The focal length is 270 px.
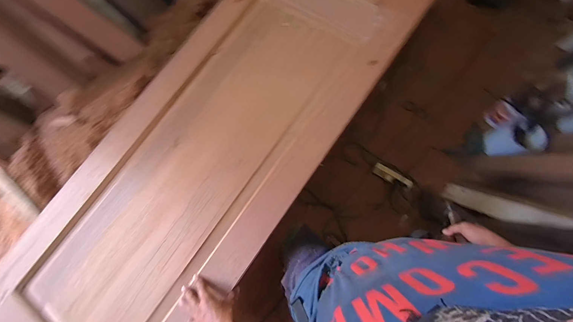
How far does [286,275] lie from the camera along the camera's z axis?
2.295 ft

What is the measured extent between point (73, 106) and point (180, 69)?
0.427m

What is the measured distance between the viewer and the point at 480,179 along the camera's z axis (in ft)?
4.651

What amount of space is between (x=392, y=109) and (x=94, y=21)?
1.500 metres

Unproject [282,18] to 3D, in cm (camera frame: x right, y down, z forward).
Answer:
(-1.3, -46.1, 86.1)

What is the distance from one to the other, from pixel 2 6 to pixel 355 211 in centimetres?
162.6

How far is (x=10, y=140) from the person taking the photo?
1.090 m

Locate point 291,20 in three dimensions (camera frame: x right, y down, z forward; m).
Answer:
(0.016, -0.455, 0.865)

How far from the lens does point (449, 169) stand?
1519mm

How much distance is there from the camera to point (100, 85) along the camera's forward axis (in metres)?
0.983

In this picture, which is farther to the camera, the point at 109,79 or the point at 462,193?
the point at 462,193

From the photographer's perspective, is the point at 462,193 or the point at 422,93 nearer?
the point at 462,193

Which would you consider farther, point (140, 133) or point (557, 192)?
point (557, 192)

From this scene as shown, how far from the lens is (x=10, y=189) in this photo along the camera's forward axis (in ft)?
2.725

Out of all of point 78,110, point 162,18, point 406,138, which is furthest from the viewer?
point 406,138

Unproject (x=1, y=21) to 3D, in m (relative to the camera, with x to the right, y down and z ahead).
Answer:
(-0.891, -0.436, 0.809)

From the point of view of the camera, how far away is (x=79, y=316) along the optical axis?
71.0cm

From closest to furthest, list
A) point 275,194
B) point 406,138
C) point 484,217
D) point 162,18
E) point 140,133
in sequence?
point 275,194, point 140,133, point 162,18, point 484,217, point 406,138

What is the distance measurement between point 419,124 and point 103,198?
5.157 feet

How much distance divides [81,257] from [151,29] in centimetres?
86.9

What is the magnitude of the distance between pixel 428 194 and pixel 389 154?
14.00 inches

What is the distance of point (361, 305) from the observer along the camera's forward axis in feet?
0.951

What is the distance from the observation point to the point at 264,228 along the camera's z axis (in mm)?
742
